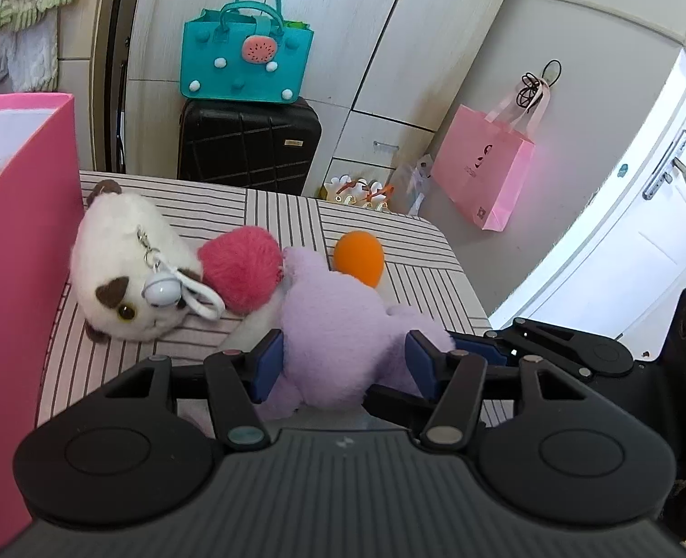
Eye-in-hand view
Going straight from the pink pompom near (241, 269) to the purple plush toy near (336, 333) covers 2.9 inches.
The z-distance from the camera to the pink pompom near (241, 269) is 7.5 inches.
When the orange egg-shaped sponge near (359, 260) and pixel (484, 134) are compared by distance to the camera, the closer is the orange egg-shaped sponge near (359, 260).
The black suitcase near (250, 146) lies at roughly 28.3 inches from the camera.
From the viewpoint of this photo, the pink paper bag near (485, 173) is 30.1 inches away.
Along the camera's viewing axis, the white cat plush near (123, 269) is 5.3 inches out.
The range from the camera to the purple plush toy near (336, 333) is 6.0 inches.
The distance between the lens and the teal bag near (246, 65) is 23.7 inches.
